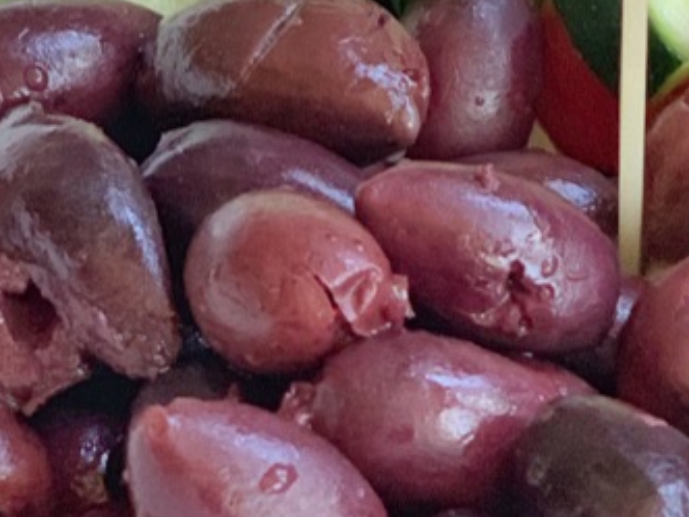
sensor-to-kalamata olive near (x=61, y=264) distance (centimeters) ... 24.2
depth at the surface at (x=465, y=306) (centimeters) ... 24.4
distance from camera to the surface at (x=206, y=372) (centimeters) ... 24.3
